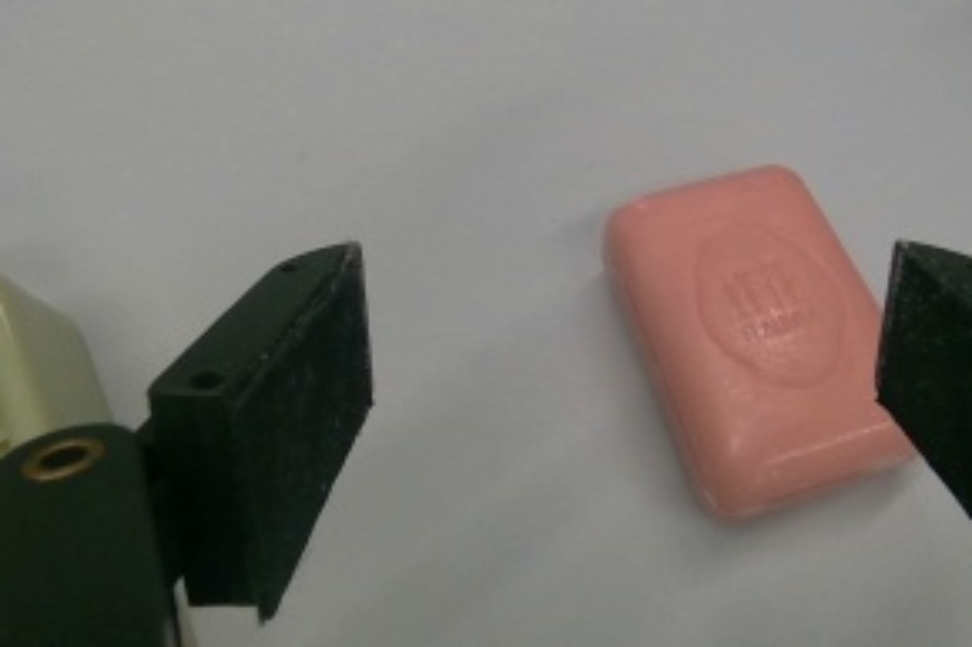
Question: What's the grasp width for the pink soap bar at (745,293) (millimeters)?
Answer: 52 mm

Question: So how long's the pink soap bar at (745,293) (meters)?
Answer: 0.075 m

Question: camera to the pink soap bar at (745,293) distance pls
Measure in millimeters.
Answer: 165 mm

